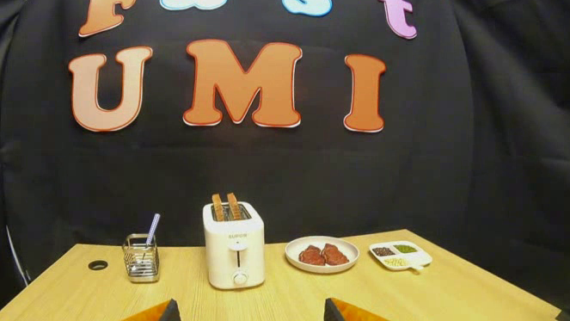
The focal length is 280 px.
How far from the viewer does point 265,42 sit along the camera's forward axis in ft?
2.611

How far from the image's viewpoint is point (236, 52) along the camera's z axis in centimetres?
77.4

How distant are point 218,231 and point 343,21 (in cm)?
87.8

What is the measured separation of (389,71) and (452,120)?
362 millimetres

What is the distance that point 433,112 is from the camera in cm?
97.7

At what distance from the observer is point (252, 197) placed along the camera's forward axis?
79.1 cm

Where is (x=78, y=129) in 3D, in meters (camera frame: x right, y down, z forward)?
(-0.607, -0.125, 0.676)

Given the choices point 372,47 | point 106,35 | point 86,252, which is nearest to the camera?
point 86,252

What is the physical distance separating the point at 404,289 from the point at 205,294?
0.394 meters

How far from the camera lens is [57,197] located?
2.184ft

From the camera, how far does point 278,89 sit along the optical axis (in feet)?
2.621

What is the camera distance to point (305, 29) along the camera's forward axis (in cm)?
82.9

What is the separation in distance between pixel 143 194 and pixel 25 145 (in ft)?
1.541

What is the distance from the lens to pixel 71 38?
0.650 m

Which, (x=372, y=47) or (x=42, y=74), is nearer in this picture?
(x=42, y=74)

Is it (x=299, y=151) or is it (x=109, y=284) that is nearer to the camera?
(x=109, y=284)

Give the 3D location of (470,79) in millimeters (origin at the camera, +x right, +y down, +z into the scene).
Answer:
(862, -448, 1045)

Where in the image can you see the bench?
(471, 288)
